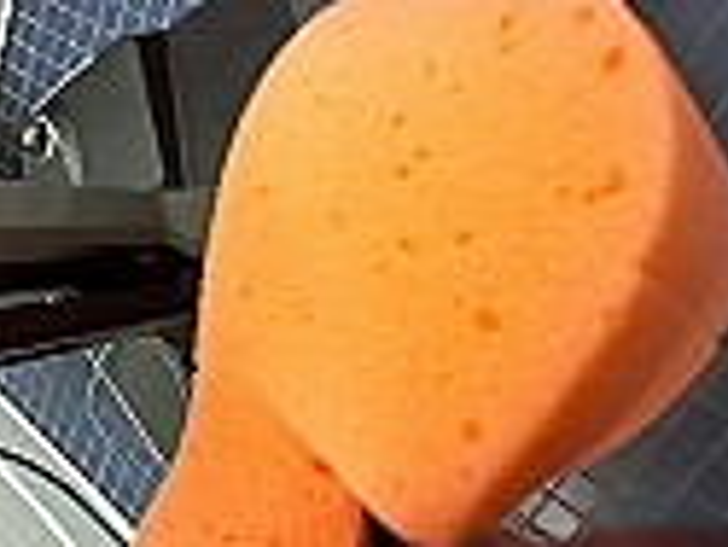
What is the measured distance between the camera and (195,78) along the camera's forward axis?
52.1 cm

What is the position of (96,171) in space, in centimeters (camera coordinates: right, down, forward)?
(-30.1, -11.5, 55.0)

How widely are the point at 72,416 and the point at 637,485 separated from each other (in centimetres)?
110.7

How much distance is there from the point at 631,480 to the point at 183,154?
64.5 centimetres

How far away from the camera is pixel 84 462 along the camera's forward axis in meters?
1.127

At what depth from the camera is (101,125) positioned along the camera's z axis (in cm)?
53.9

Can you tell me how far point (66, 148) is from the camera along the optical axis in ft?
1.850

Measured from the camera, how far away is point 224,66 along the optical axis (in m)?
0.506

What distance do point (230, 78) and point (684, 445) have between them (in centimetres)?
64.4

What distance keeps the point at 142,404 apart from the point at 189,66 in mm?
363

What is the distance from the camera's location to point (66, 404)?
110.4cm

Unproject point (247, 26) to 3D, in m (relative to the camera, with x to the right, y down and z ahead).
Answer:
(-0.115, -0.243, 0.493)

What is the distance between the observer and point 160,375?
1.702 feet

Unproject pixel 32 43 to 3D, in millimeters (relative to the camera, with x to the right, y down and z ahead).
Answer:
(-650, -452, 947)

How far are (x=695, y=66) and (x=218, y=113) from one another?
1.624 ft

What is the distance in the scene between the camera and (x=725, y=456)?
59.4 centimetres

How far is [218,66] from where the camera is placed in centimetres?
50.9
